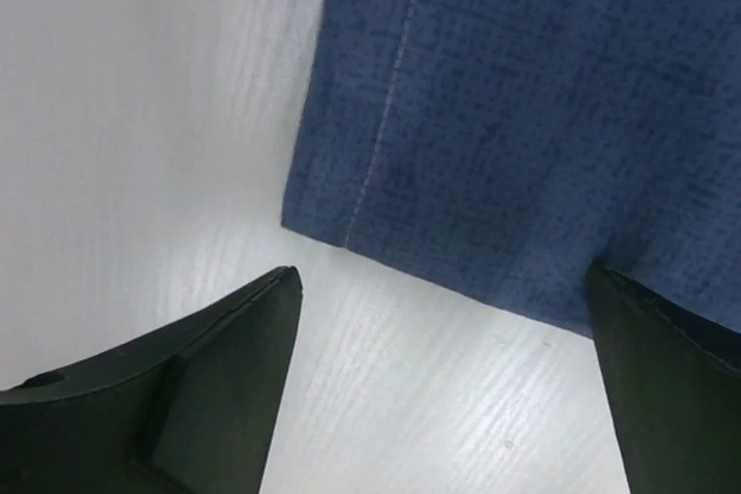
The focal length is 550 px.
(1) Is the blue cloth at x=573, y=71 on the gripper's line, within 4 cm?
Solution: No.
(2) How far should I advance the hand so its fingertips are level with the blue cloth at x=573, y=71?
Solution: 0.020 m along the approach axis.
